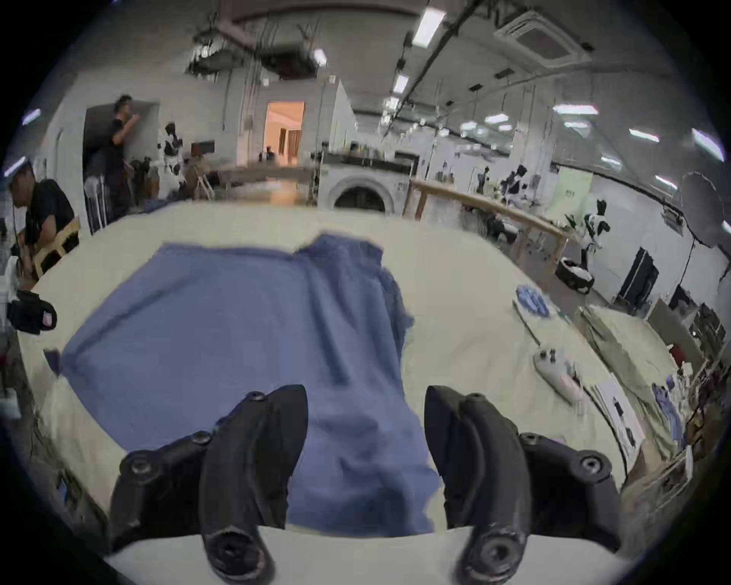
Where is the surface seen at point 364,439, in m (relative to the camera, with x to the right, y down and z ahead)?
(-0.001, 0.143, 0.179)

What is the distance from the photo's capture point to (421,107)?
5501 millimetres

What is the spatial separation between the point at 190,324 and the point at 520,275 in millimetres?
967

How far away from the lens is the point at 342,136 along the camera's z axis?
6201 mm

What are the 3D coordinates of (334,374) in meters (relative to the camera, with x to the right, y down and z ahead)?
(-0.038, 0.099, 0.248)

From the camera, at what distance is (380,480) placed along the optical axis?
149 millimetres

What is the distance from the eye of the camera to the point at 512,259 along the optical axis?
2889 mm

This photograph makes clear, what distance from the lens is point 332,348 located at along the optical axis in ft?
0.90

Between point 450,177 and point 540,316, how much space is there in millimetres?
7915

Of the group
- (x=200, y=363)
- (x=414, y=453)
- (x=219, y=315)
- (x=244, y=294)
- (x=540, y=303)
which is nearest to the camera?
(x=414, y=453)

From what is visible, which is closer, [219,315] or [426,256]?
[219,315]

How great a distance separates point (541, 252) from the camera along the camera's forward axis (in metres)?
3.43

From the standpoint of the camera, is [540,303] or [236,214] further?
[236,214]

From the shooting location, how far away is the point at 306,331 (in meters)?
0.30

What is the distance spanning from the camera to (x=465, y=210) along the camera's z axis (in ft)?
18.79

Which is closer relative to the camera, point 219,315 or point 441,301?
point 219,315

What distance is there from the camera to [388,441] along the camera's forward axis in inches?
6.96

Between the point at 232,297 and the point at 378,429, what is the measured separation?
0.31m

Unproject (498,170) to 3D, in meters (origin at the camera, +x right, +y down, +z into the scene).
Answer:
(4.141, -3.787, 5.217)

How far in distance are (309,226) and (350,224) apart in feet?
0.53

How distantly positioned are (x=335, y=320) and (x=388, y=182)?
1242 millimetres

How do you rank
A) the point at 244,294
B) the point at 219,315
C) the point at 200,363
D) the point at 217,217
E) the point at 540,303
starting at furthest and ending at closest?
the point at 217,217
the point at 540,303
the point at 244,294
the point at 219,315
the point at 200,363

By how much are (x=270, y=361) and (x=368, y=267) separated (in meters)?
0.26
